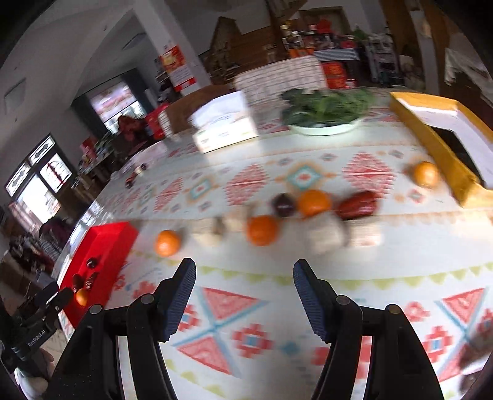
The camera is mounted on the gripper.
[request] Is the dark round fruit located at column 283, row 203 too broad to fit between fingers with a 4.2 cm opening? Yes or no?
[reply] no
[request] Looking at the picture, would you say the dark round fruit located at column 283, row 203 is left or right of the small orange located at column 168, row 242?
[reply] right
